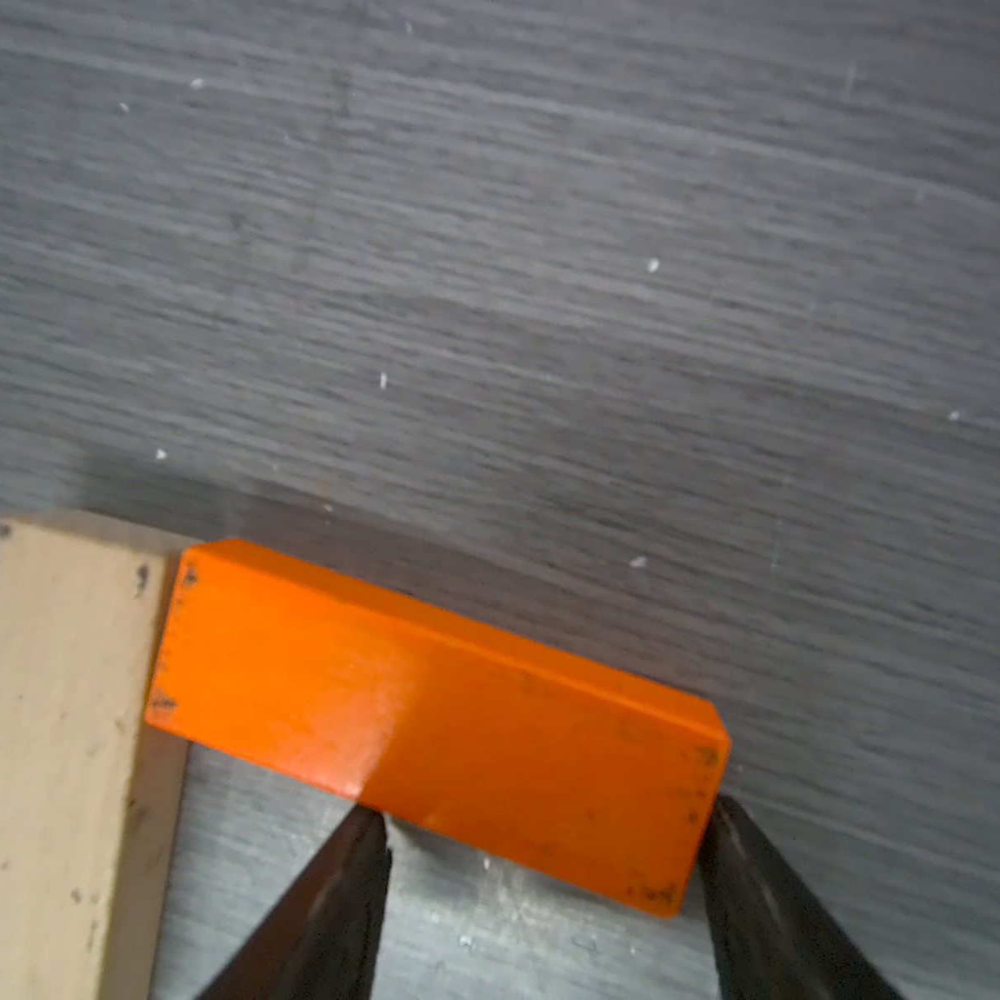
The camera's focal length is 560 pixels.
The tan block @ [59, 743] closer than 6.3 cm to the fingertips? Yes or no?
no

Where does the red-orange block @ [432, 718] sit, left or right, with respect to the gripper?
left

